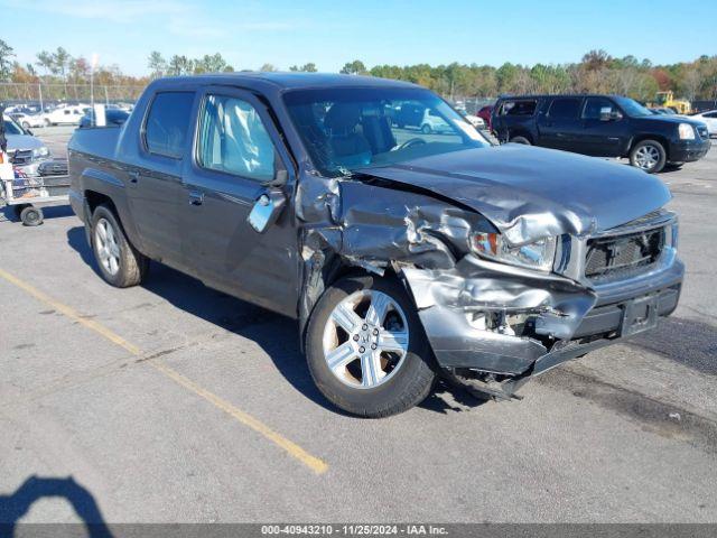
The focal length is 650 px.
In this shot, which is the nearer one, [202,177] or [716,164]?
[202,177]

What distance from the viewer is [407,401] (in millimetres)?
3473

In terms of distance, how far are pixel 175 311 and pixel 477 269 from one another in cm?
338

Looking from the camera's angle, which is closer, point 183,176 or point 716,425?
point 716,425

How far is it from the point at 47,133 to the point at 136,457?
122ft

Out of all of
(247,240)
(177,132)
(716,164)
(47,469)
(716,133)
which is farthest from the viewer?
(716,133)

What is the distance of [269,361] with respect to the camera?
4.58m

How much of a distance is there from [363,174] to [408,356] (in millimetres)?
1081

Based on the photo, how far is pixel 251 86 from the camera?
447 centimetres

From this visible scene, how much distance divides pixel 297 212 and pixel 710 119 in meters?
33.9

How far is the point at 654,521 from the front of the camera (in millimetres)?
2834

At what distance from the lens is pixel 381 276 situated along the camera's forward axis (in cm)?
349

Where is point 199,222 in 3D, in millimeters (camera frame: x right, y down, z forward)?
(-1146, -336, 4695)

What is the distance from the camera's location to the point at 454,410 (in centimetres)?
383

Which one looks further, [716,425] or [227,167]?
[227,167]

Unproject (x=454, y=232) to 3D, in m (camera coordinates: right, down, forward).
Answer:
(0.47, -0.18, 3.18)

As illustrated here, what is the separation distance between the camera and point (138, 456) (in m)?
3.41

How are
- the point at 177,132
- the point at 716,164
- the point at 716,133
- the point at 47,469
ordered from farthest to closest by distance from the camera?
the point at 716,133
the point at 716,164
the point at 177,132
the point at 47,469

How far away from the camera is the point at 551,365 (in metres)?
3.21

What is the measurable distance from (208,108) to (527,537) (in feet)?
11.7

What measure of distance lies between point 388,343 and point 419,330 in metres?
0.25

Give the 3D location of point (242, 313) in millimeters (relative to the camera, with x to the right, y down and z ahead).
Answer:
(-996, 380, 5578)

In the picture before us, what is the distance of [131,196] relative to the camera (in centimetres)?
557
